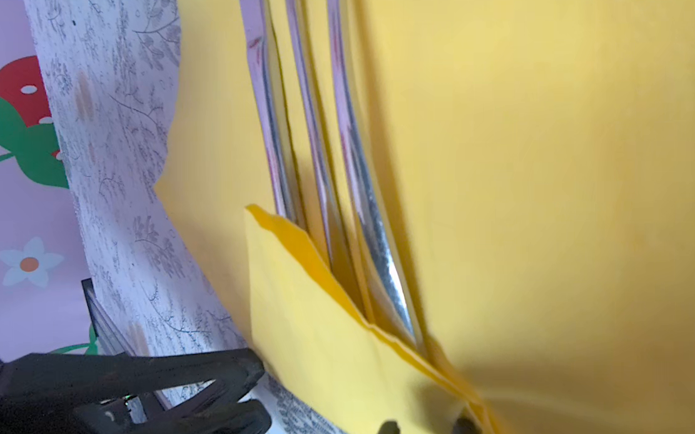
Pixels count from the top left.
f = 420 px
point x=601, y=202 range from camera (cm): 5.7
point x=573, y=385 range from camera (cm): 6.6
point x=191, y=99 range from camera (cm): 18.5
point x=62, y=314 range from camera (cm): 67.7
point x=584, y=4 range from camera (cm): 5.4
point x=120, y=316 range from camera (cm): 49.2
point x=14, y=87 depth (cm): 61.1
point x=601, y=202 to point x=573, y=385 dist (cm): 3.1
